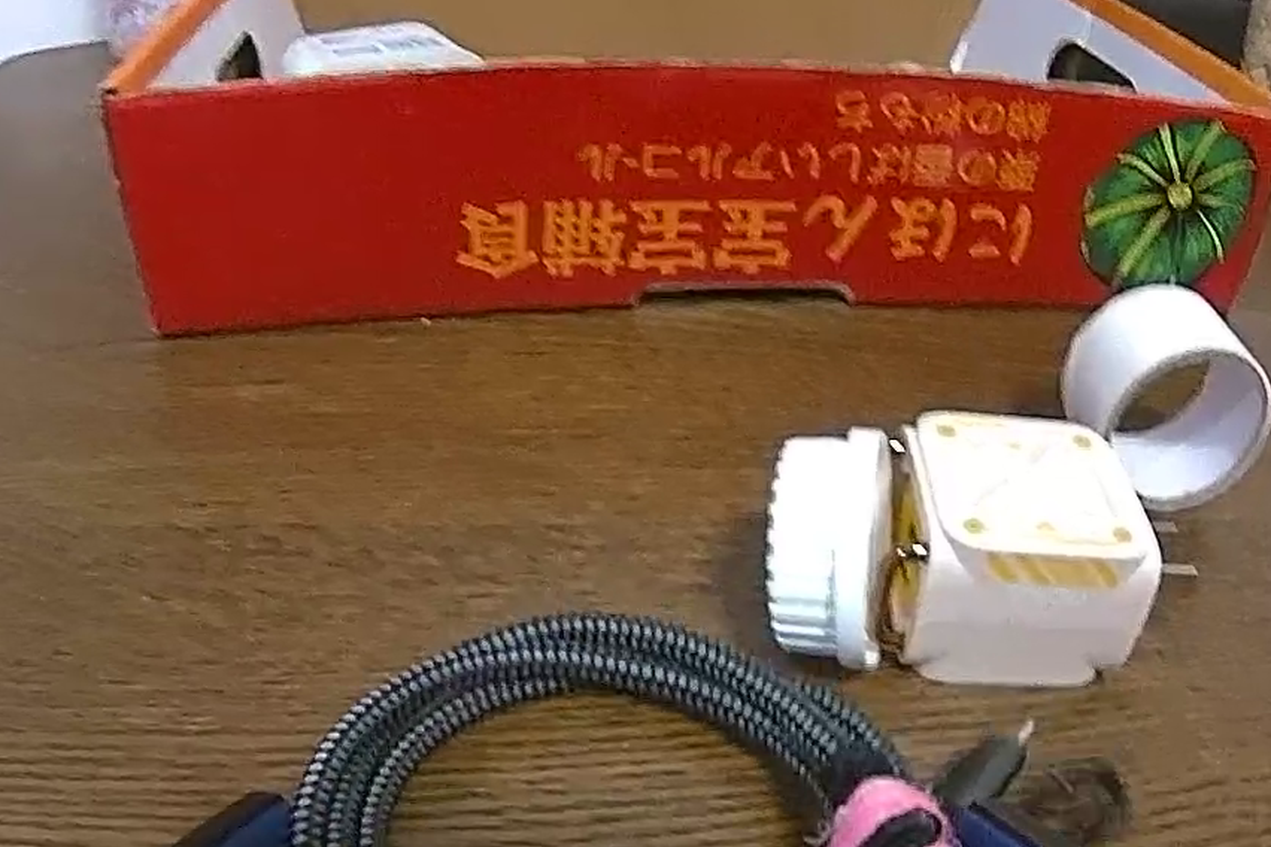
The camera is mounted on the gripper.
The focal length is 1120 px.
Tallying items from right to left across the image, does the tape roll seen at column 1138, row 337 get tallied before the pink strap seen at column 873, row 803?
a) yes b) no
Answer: a
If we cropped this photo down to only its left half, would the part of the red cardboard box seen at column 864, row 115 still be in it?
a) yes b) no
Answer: b
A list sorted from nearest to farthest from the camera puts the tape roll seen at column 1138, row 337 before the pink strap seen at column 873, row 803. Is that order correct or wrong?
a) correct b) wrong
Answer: b
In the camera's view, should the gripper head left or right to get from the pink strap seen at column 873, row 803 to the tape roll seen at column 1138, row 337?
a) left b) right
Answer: b
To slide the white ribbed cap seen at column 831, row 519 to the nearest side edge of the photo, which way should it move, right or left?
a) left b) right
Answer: b
